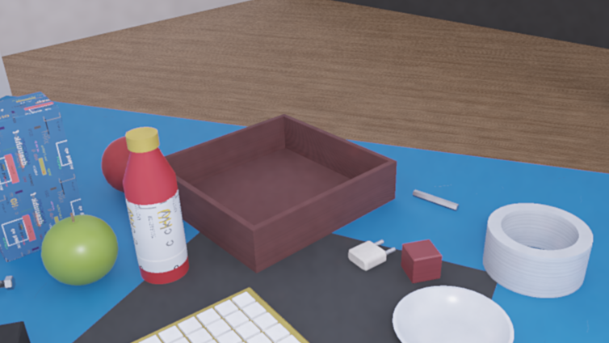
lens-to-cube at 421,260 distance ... 0.60 metres
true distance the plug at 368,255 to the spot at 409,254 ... 0.05 metres
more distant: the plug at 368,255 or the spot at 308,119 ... the spot at 308,119
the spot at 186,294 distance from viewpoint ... 0.61 metres
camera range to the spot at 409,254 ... 0.61 metres
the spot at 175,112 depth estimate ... 2.83 metres
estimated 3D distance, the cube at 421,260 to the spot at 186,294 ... 0.24 metres
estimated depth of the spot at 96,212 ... 0.76 metres
